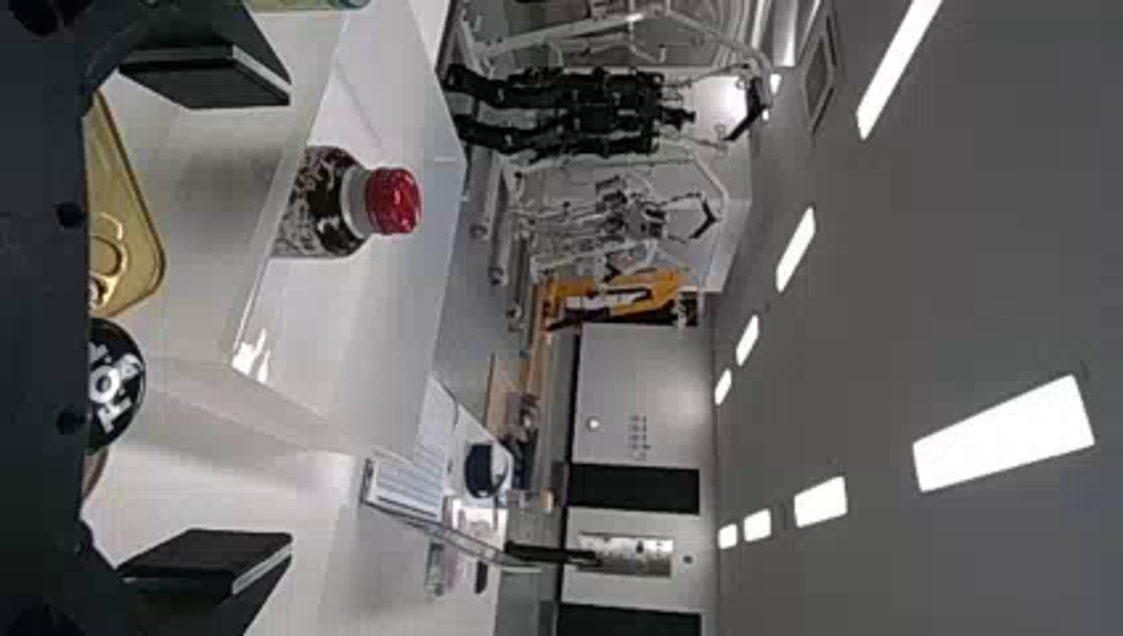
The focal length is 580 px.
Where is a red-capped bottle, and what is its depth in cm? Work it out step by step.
Pixel: (353, 202)
Edge pixels: (345, 257), (351, 156)
Span in pixels = √((351 − 345)² + (257 − 156)²) = 101 px
True span ≈ 6.6 cm
Distance from the camera = focal length × true span ÷ span in pixels = 580 × 6.6 ÷ 101 = 37.9 cm
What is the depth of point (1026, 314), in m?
2.462
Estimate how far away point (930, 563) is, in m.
3.071
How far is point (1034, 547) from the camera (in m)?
2.343
